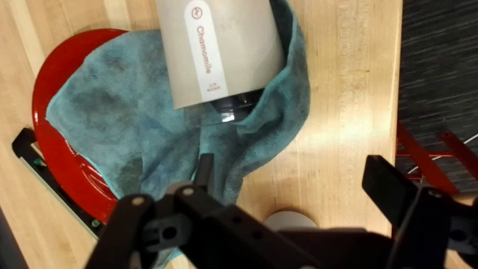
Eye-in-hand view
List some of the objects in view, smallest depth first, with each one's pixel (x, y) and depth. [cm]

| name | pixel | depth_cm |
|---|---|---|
| blue cloth | [116, 111] | 31.8 |
| red plate | [79, 179] | 37.1 |
| black plastic part | [21, 147] | 38.5 |

